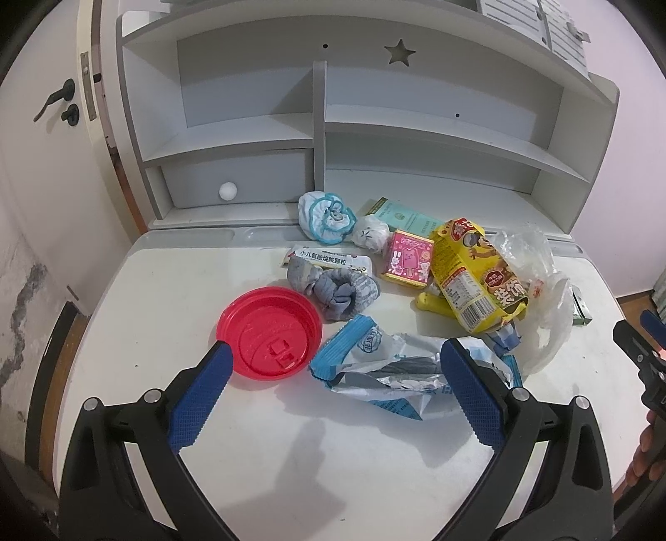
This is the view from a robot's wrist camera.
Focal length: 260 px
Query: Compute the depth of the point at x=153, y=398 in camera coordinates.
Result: around 5.9 cm
